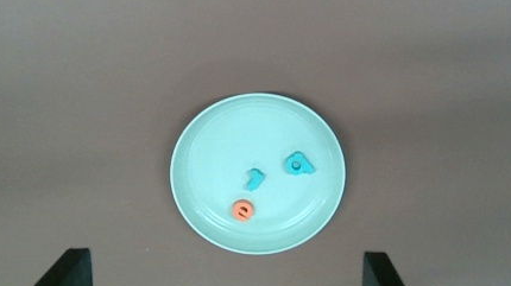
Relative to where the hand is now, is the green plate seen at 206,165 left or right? left
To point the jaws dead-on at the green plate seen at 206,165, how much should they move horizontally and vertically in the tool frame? 0.051 m to the left / 0.067 m down
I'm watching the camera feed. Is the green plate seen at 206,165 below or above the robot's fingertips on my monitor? above
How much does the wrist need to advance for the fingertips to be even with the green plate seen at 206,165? 0.371 m
